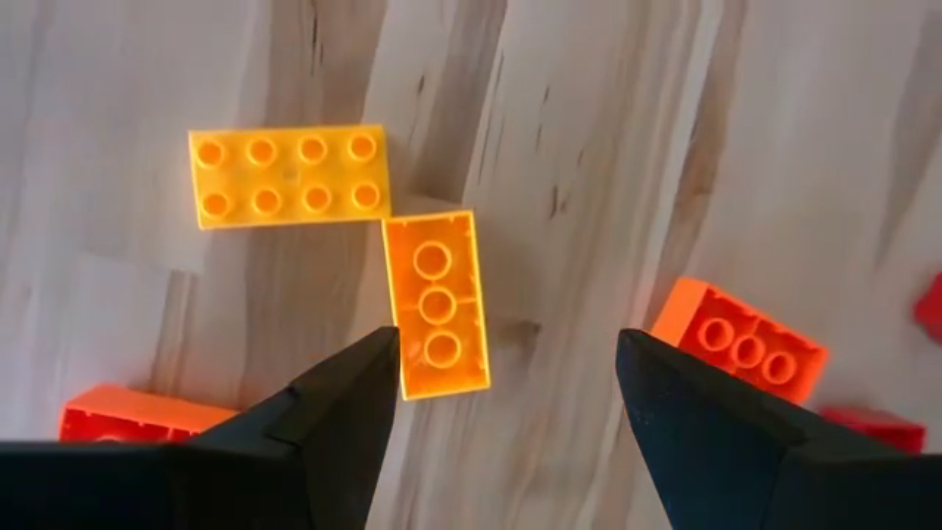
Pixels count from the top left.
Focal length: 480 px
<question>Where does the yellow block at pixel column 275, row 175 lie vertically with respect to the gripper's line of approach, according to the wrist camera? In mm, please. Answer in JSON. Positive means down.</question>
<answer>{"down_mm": -31}</answer>
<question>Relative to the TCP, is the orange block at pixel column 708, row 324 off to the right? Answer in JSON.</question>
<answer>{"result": true}</answer>
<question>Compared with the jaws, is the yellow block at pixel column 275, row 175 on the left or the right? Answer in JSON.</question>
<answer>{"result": "left"}</answer>
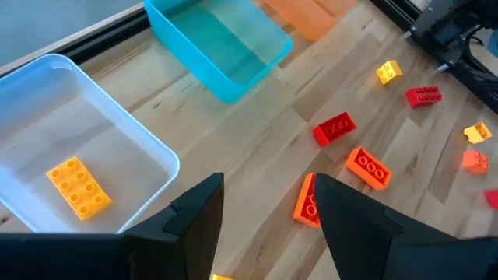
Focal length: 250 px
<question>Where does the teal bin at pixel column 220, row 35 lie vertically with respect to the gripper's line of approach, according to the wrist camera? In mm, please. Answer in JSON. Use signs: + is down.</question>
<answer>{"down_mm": -80}</answer>
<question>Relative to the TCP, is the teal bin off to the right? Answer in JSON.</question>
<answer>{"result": false}</answer>
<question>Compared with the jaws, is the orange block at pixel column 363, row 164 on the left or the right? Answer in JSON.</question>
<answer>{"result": "right"}</answer>
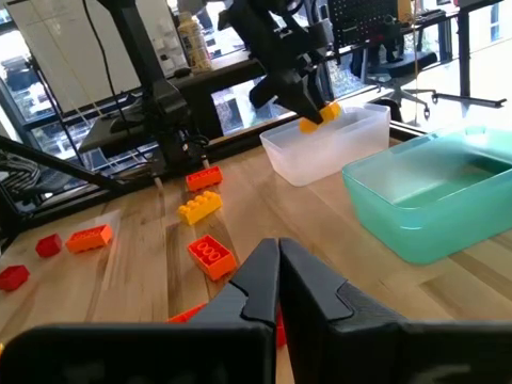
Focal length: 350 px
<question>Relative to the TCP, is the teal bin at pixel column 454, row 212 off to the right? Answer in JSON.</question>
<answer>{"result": true}</answer>
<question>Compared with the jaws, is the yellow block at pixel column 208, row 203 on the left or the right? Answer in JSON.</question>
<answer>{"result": "left"}</answer>
